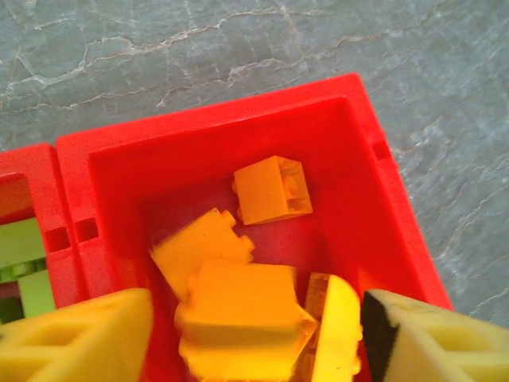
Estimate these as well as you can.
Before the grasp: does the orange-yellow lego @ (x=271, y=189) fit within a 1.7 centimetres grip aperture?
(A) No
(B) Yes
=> (A)
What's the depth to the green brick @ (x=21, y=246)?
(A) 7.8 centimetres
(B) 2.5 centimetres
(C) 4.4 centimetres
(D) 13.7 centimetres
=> (D)
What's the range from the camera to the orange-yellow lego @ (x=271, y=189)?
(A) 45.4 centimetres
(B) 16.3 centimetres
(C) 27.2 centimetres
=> (B)
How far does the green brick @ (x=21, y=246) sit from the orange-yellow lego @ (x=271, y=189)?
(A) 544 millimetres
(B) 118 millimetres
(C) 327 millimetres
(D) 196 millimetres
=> (B)
